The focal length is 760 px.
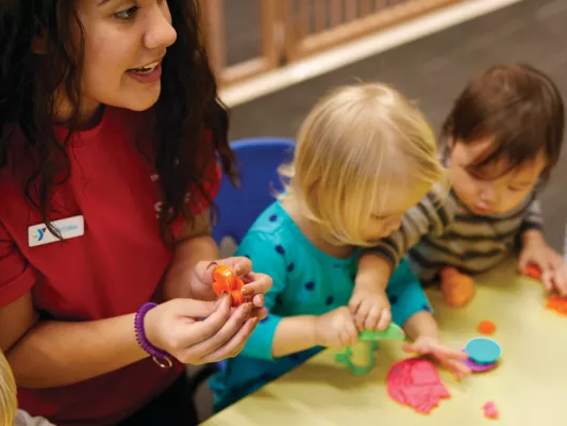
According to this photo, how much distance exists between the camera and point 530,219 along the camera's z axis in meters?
1.48

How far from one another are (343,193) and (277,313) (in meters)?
0.27

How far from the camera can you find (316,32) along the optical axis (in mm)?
3536

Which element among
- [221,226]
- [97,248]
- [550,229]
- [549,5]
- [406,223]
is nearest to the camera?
[97,248]

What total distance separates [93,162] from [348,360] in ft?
1.58

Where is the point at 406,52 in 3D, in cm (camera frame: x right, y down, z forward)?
(58, -75, 363)

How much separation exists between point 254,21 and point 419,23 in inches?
32.7

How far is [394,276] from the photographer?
133cm

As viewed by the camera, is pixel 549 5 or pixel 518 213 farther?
pixel 549 5

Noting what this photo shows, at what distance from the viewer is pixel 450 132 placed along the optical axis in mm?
1379

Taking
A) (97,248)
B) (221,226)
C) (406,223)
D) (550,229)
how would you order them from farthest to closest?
(550,229) → (221,226) → (406,223) → (97,248)

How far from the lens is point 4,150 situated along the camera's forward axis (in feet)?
3.02

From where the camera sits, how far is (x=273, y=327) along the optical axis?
1.17 m

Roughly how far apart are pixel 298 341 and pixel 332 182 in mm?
246

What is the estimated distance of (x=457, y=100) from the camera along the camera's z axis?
1.36 meters

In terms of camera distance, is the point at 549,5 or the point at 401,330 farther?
the point at 549,5

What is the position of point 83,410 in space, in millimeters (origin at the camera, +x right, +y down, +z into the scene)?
(-311, 307, 1174)

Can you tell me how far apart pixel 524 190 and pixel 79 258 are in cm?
77

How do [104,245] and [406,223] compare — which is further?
[406,223]

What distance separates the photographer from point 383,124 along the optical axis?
44.9 inches

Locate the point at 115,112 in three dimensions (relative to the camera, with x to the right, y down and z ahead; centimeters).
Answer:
(-24, -15, 109)

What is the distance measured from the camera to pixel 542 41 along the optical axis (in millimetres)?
3672

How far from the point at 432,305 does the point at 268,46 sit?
7.38 feet
